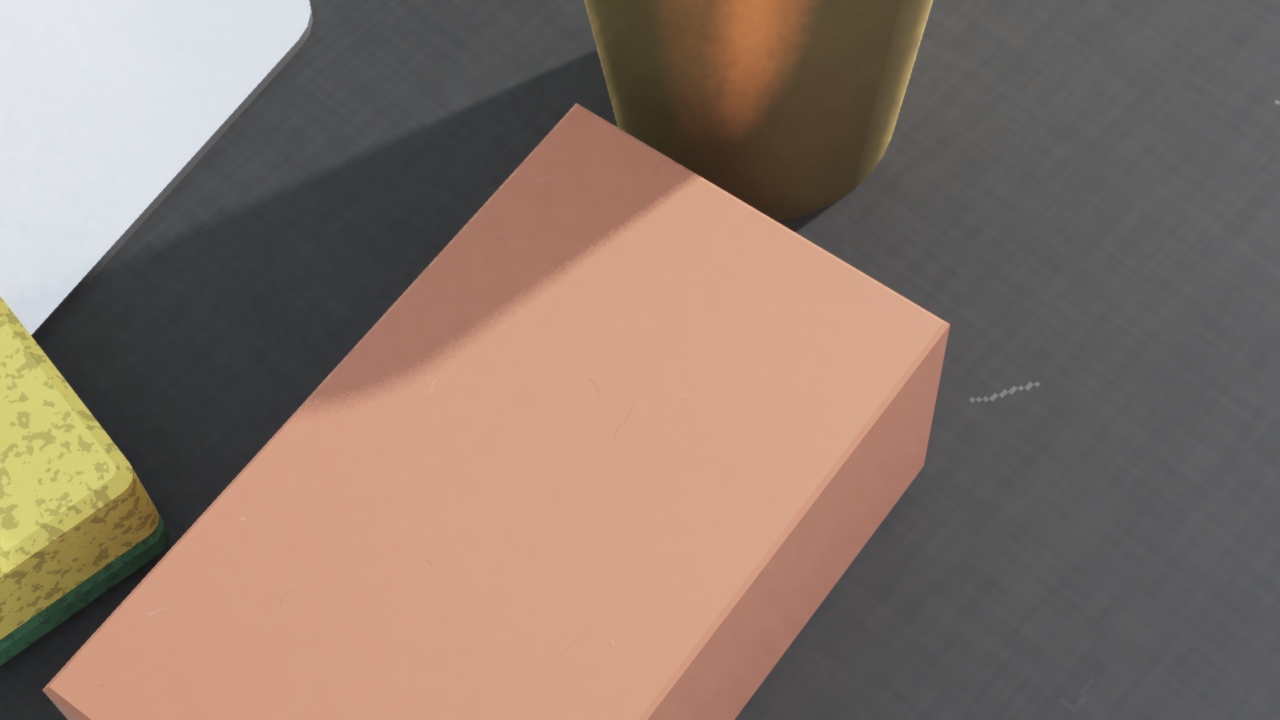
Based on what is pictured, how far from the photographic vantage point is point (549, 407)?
0.289m

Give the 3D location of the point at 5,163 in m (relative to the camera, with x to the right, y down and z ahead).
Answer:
(-0.113, -0.035, 0.368)

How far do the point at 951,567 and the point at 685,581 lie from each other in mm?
67

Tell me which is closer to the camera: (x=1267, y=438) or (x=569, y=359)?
(x=569, y=359)

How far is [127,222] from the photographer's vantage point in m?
0.361

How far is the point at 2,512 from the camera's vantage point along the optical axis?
306mm

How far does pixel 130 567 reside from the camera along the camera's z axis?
32.6 centimetres

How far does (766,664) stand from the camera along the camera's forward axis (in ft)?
1.026

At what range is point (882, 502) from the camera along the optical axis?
321 mm

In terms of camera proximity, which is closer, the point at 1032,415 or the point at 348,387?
the point at 348,387

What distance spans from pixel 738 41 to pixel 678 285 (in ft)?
0.125

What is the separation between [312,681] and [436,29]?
0.152m

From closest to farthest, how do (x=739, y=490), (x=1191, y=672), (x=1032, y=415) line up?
(x=739, y=490), (x=1191, y=672), (x=1032, y=415)

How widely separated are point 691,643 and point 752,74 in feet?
0.300

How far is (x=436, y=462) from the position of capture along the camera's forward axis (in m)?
0.285

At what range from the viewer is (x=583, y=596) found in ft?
0.902

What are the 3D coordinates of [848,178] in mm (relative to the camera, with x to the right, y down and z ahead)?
(36, -31, 355)

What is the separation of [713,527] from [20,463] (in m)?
0.108

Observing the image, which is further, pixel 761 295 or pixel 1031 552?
pixel 1031 552

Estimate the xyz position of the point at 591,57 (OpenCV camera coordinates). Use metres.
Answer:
(-0.009, -0.055, 0.377)

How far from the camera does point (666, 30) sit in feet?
1.010

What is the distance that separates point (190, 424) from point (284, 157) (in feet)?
0.179

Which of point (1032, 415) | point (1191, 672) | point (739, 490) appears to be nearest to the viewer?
point (739, 490)
